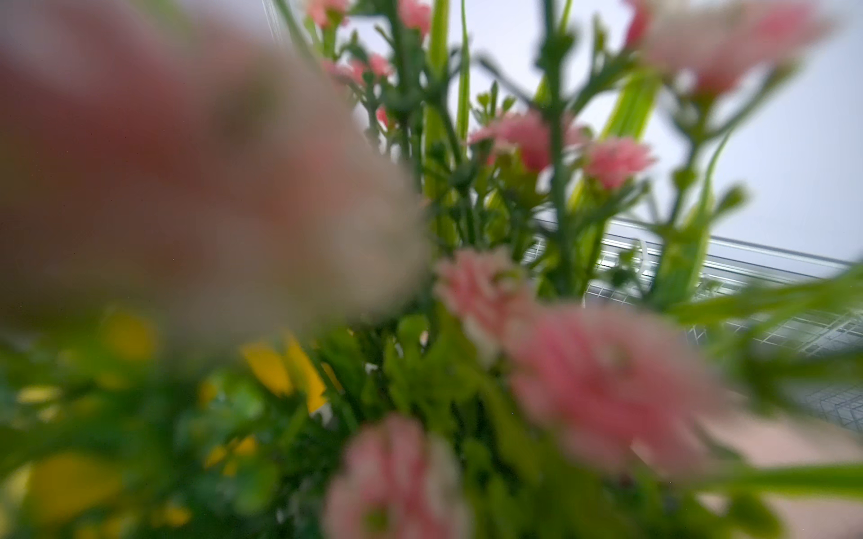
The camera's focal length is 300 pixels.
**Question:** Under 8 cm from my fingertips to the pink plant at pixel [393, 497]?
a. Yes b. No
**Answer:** a

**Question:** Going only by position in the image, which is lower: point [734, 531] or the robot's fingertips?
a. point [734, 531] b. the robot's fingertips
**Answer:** a

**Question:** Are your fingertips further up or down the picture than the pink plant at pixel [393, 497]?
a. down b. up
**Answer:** b

